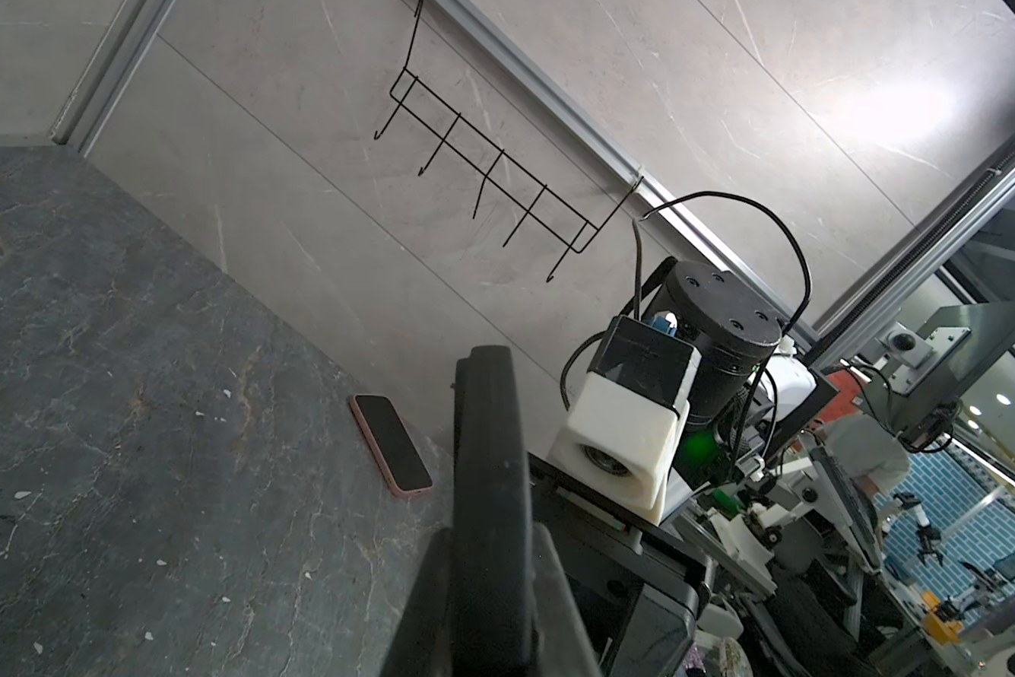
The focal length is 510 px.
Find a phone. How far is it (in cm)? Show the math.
Location: (409, 478)
Edges: (366, 394), (415, 493)
Apparent span = √((415 − 366)² + (493 − 394)²) = 110 px
Physical span ≈ 14.6 cm
Depth = focal length × physical span / apparent span = 510 × 14.6 / 110 = 67.7 cm
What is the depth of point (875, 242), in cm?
73.3
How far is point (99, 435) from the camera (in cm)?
43.2
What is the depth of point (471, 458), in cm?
8.0
